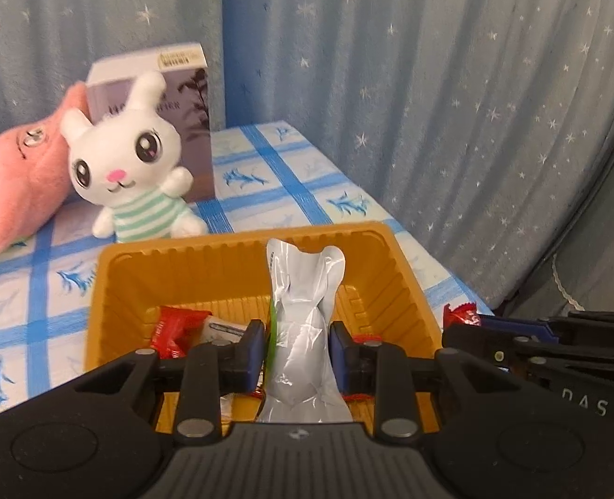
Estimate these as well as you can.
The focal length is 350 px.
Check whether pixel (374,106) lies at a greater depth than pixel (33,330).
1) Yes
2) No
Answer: 1
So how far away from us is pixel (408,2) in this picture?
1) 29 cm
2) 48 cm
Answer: 2
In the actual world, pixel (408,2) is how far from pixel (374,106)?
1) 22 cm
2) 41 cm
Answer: 1
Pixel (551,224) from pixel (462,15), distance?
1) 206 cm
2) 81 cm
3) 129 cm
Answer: 2
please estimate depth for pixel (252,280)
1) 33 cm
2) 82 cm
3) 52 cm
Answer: 1
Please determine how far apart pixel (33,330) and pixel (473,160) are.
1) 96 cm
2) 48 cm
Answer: 1
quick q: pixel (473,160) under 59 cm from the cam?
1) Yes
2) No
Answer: 2
